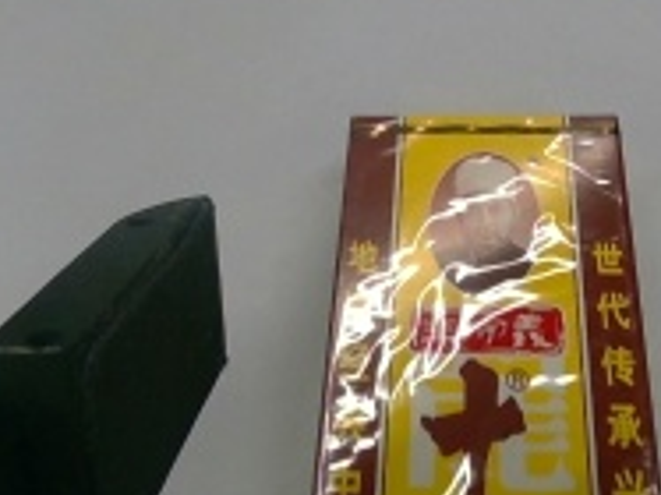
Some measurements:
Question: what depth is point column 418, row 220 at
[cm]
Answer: 15.3 centimeters

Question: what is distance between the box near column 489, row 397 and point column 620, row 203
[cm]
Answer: 4.8 centimeters

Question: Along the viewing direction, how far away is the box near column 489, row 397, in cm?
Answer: 13.4 centimeters

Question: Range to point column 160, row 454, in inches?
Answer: 3.2 inches

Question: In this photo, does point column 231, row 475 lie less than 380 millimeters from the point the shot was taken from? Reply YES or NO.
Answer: YES

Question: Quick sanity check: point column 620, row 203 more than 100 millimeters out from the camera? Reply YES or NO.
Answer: YES

